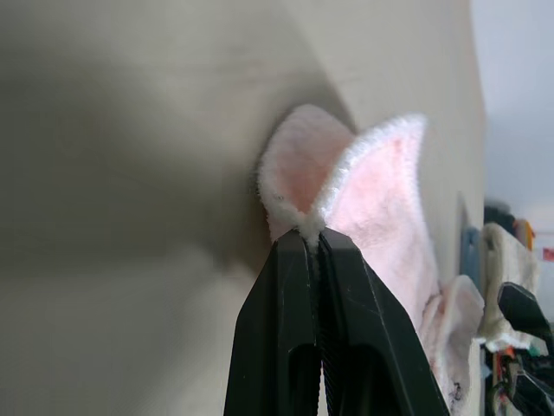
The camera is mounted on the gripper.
- the spot at (66,271) depth from viewpoint: 2.7 inches.
- the spot at (89,85) distance from the spot at (305,27): 4.1 inches.
- sensor-to-spot at (386,167) distance: 6.1 inches.
- the spot at (5,263) z distance from camera: 2.4 inches.
